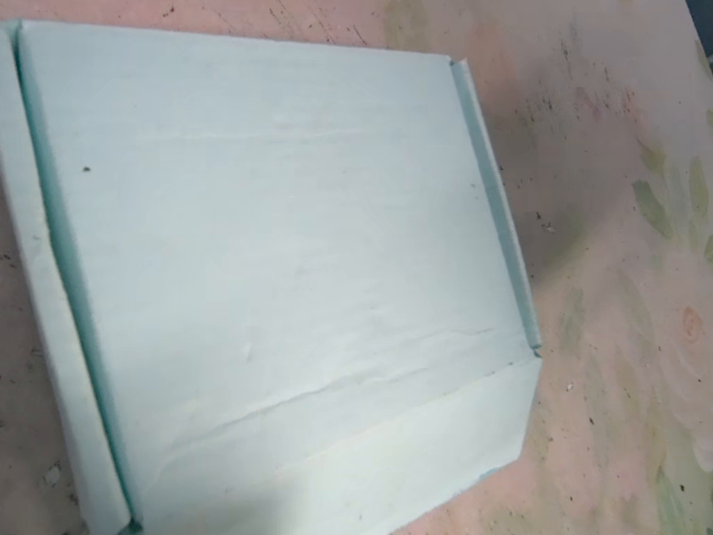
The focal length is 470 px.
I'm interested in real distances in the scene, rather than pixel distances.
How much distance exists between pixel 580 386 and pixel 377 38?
0.196 m

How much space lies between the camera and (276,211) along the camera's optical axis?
12.5 centimetres

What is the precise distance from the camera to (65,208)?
0.087 m

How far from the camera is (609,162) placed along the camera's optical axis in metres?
0.361

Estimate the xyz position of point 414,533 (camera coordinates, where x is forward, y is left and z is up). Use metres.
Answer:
(0.182, -0.021, -0.097)

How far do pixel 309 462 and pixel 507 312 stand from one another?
0.096 meters

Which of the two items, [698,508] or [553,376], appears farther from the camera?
[698,508]

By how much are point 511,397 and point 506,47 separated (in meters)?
0.206

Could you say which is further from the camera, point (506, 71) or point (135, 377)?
point (506, 71)

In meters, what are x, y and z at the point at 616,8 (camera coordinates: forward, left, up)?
(0.420, -0.172, 0.166)

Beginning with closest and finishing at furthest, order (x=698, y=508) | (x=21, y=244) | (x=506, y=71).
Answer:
(x=21, y=244) → (x=506, y=71) → (x=698, y=508)

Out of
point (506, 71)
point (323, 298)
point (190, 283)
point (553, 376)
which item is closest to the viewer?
point (190, 283)

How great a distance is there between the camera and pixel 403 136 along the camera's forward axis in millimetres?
168

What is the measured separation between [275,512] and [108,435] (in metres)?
0.044

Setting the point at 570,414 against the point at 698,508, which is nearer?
the point at 570,414

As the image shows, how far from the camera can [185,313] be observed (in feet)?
0.325

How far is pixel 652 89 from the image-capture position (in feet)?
1.413

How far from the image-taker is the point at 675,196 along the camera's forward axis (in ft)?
1.368

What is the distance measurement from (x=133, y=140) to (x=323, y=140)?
5.8 cm

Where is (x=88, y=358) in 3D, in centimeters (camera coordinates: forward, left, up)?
(8.4, 5.4, -1.7)

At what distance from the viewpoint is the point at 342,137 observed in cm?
14.9

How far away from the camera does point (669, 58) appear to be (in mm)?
465

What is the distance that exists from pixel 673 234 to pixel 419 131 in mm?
297
